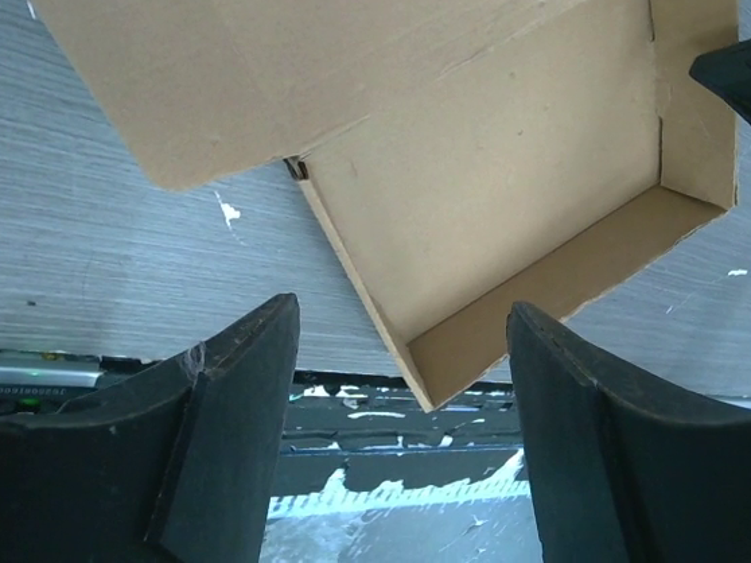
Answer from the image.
For alignment with the cardboard seen at (487,108), what lateral step should the arm take (cm)?
Answer:
right: 5.2
Tell me the along-axis distance from the gripper's tips to the cardboard seen at (487,108). (in cm) Digits only.
Answer:
18.6
